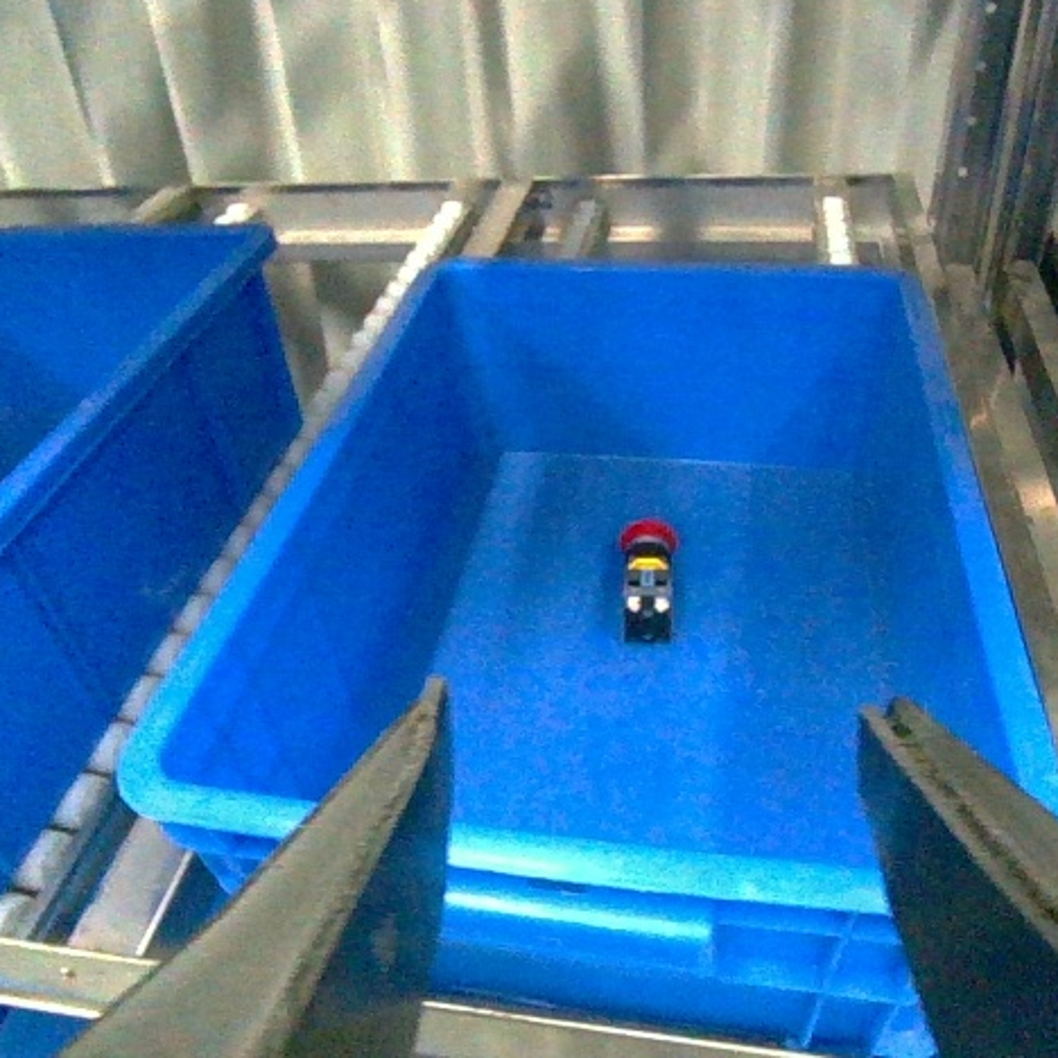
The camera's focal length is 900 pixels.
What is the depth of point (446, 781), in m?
0.10
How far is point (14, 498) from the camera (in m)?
0.45
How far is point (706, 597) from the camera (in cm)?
59.9
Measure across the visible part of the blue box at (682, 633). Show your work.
Real size: about 32.7 cm
Edges: (241, 565), (1036, 689)
Size in pixels = sqrt((1036 - 241)^2 + (689 - 565)^2) = 805 px
